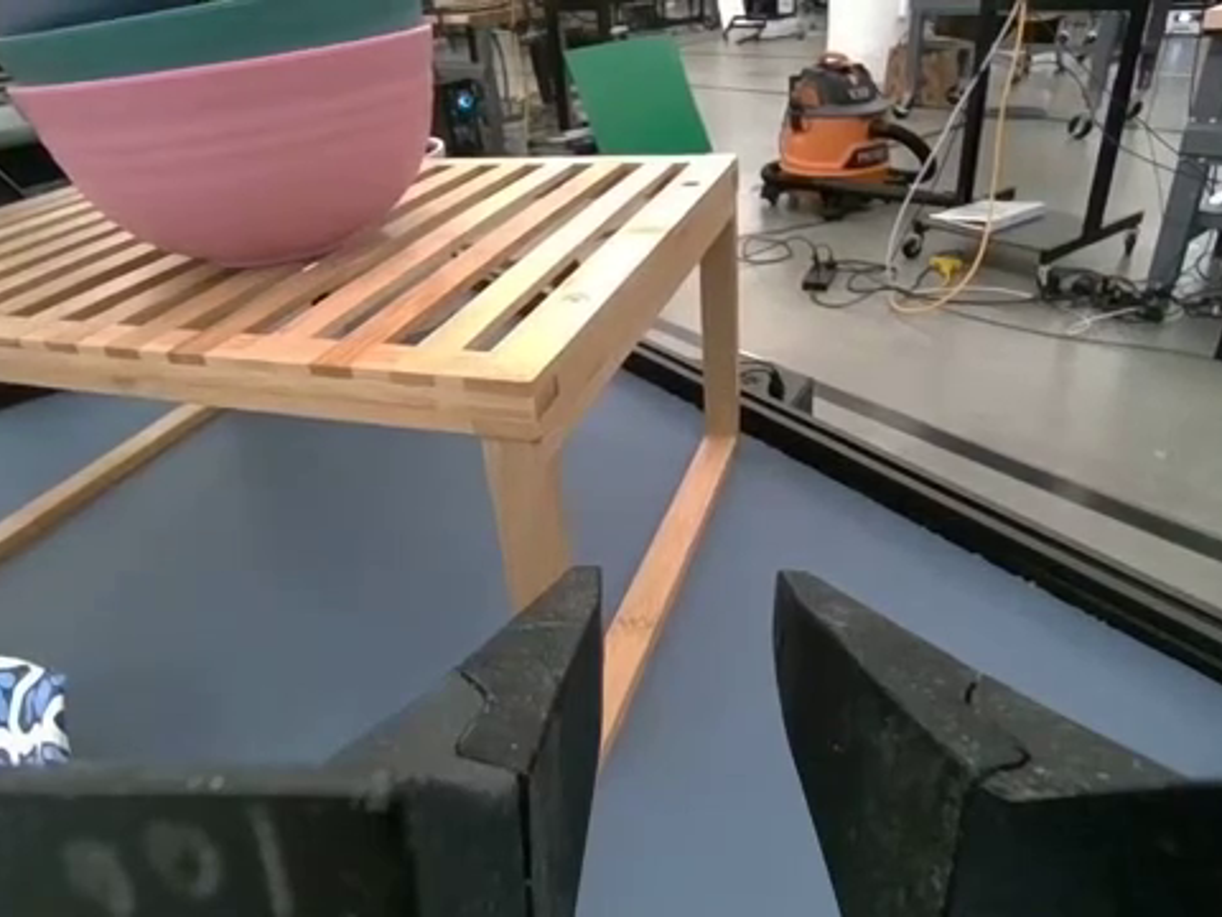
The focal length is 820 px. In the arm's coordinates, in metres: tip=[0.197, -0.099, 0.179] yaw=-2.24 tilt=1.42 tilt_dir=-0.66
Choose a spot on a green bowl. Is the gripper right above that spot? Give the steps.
Green bowl: at (192, 42)
Where the gripper would land: below the image
Error right in the image: about -0.136 m
Error up in the image: about 0.202 m
Image right, in the arm's axes = (cos(yaw), sin(yaw)) = (cos(-2.24), sin(-2.24)) = (-0.620, -0.784)
Image up, in the arm's axes = (-sin(yaw), cos(yaw)) = (0.784, -0.620)
Move = error right * image right + error up * image up = -0.136 * (-0.620, -0.784) + 0.202 * (0.784, -0.620) = (0.243, -0.019) m
Target = tip + move = (0.197, -0.099) + (0.243, -0.019) = (0.440, -0.118) m
Distance to move = sqrt(0.243^2 + (-0.019)^2) = 0.244 m
Lined up (within 0.02 m)? 0.244 >= 0.02, so no
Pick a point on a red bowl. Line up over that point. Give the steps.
Red bowl: at (243, 161)
Where the gripper would land: below the image
Error right in the image: about -0.131 m
Error up in the image: about 0.201 m
Image right, in the arm's axes = (cos(yaw), sin(yaw)) = (cos(-2.24), sin(-2.24)) = (-0.620, -0.784)
Image up, in the arm's axes = (-sin(yaw), cos(yaw)) = (0.784, -0.620)
Move = error right * image right + error up * image up = -0.131 * (-0.620, -0.784) + 0.201 * (0.784, -0.620) = (0.239, -0.022) m
Target = tip + move = (0.197, -0.099) + (0.239, -0.022) = (0.436, -0.121) m
Distance to move = sqrt(0.239^2 + (-0.022)^2) = 0.240 m
Lined up already (within 0.02 m)? 0.240 >= 0.02, so no
